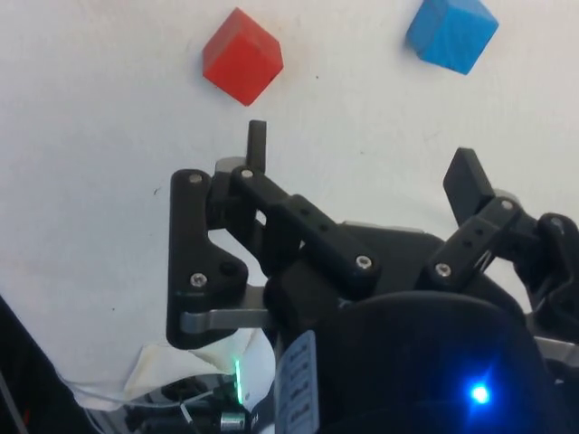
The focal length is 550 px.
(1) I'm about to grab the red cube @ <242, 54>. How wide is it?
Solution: around 6.4cm
